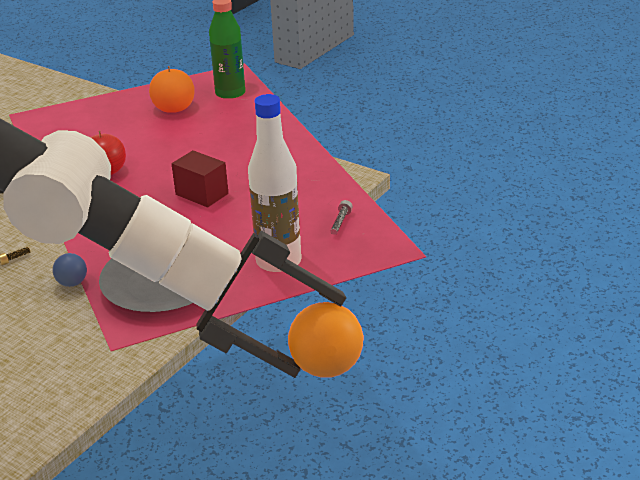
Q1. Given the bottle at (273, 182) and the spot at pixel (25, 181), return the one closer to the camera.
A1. spot at pixel (25, 181)

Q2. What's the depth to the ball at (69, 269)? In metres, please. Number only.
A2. 1.29

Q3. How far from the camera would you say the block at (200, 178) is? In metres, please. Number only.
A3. 1.44

